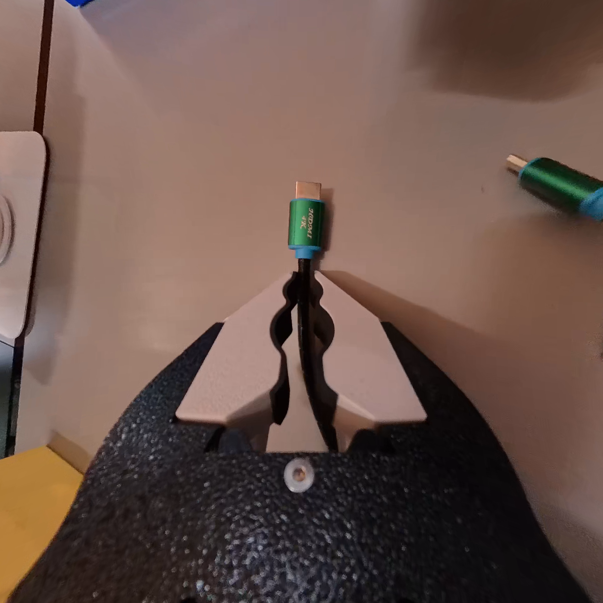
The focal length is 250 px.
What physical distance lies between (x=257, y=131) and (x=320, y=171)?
56 mm

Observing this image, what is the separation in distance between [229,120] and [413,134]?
125 mm

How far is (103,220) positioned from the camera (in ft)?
0.753

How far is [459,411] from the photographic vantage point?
6.6cm

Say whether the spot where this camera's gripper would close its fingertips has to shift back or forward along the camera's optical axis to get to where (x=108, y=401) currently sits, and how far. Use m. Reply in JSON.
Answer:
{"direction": "forward", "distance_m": 0.073}

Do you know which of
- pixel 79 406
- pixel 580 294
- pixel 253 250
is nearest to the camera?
pixel 580 294

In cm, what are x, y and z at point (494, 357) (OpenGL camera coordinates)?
(9.2, -2.6, -12.0)

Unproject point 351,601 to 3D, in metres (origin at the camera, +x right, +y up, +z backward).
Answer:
(0.007, -0.043, -0.036)

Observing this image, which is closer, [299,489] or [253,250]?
[299,489]

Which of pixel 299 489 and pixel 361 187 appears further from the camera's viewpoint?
pixel 361 187

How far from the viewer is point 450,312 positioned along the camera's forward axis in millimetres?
127

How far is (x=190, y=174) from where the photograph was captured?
19.2 cm

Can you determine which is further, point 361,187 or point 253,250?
point 253,250

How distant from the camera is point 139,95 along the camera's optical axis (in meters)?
0.212

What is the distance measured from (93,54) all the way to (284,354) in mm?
346

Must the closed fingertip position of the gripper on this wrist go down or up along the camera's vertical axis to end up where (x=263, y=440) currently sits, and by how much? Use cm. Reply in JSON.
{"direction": "down", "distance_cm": 8.4}

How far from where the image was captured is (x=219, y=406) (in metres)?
0.067

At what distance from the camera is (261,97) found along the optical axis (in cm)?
16.8

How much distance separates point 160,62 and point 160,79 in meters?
0.014

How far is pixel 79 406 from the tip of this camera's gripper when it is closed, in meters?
0.258

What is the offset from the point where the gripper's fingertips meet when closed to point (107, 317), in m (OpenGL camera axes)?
(-0.174, -0.028, -0.074)

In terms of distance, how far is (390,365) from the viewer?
0.079 metres

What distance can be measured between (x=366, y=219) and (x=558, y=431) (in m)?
0.132

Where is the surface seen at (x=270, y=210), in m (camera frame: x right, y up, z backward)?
(-0.020, 0.060, -0.166)

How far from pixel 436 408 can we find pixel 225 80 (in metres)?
0.234

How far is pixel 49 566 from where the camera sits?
0.041 meters

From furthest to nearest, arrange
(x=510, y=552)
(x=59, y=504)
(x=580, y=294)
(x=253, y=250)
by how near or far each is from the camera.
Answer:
(x=59, y=504) > (x=253, y=250) > (x=580, y=294) > (x=510, y=552)
